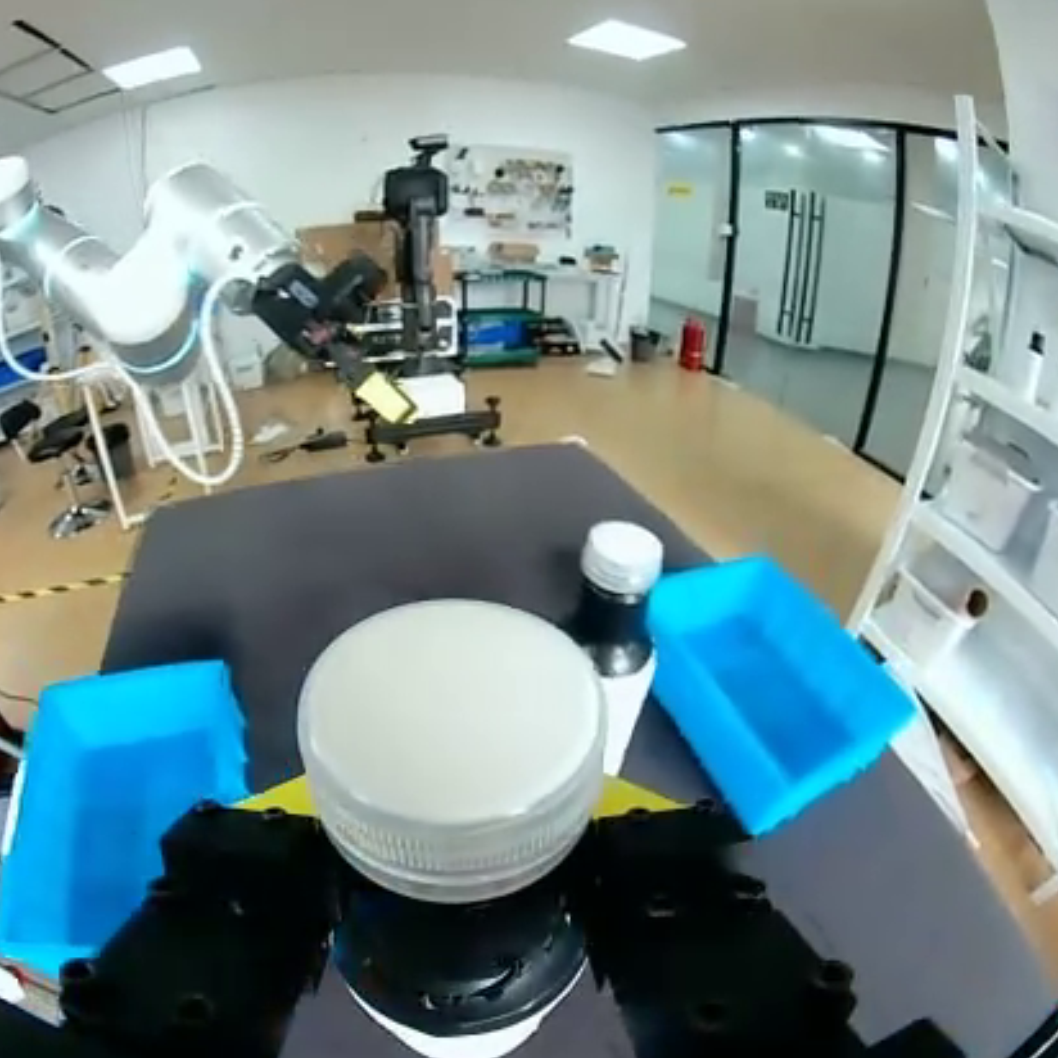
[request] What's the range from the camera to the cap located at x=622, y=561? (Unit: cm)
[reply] about 26.5 centimetres
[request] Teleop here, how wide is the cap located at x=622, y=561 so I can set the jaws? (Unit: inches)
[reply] about 1.6 inches
